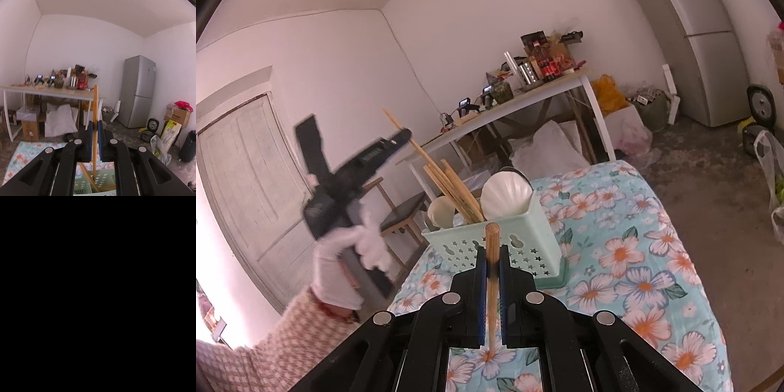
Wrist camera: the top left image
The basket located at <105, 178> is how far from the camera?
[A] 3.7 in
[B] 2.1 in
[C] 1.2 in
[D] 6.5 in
[D]

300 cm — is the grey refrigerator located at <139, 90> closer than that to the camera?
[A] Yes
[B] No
[A]

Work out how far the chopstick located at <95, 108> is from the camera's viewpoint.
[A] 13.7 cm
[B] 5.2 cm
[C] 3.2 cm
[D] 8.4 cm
[A]

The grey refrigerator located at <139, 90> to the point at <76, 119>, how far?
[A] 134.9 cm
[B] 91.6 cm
[A]

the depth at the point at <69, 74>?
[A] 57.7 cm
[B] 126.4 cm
[B]

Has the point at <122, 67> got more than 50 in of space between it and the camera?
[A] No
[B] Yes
[B]

